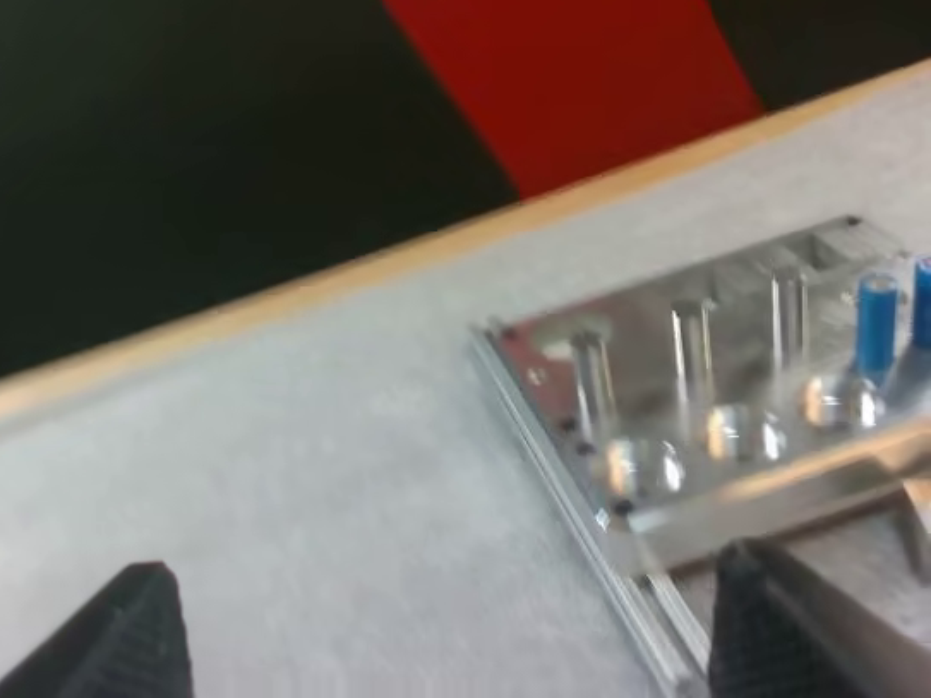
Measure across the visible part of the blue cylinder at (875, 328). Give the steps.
Physical span ≈ 5.2 cm
Edge pixels: (874, 375), (878, 273)
Span in the image = √((878 - 874)² + (375 - 273)²) = 102 px
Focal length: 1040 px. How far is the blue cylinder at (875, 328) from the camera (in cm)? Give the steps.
Distance = focal length · physical span / span in the image = 1040 · 5.2 / 102 = 53.0 cm
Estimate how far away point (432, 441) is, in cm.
64.1
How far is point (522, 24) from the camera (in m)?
1.135
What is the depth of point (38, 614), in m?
0.586
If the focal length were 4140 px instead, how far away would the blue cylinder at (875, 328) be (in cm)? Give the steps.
Distance = focal length · physical span / span in the image = 4140 · 5.2 / 102 = 211.1 cm
